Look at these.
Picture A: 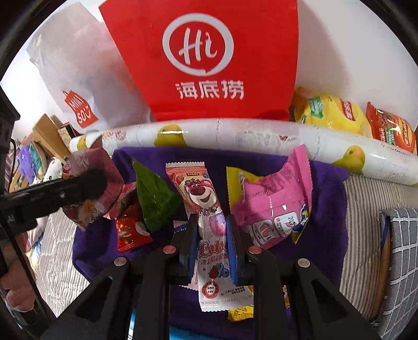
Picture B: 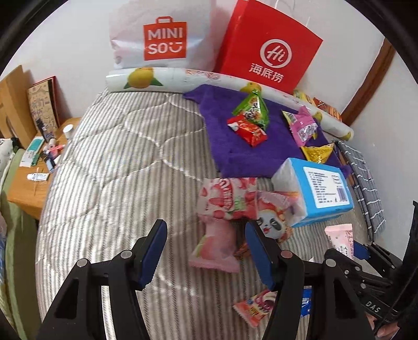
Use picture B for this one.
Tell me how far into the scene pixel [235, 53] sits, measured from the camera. ~283 mm
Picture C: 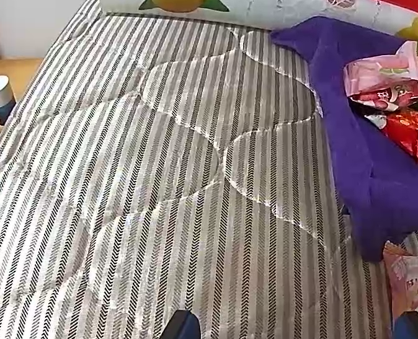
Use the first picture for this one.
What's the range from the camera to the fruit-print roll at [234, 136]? ~181 mm
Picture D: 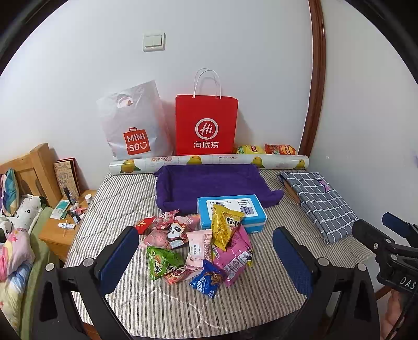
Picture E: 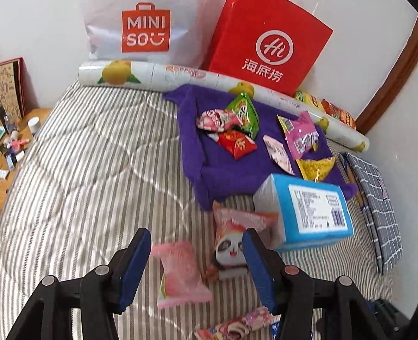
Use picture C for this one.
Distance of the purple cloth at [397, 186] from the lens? ~216 mm
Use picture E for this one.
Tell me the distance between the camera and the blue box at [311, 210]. ~219 mm
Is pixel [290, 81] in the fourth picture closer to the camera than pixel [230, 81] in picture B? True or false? false
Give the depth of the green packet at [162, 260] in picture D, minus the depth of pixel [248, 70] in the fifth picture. -129 mm
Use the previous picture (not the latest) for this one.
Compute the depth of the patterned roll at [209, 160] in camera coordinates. ~584 mm
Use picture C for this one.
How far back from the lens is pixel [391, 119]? ~282 mm
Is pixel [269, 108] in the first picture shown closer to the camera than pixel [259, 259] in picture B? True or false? false
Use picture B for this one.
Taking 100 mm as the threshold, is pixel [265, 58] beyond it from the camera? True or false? true
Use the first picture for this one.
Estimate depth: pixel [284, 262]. ~71 mm
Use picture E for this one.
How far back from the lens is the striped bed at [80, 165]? ~217 mm
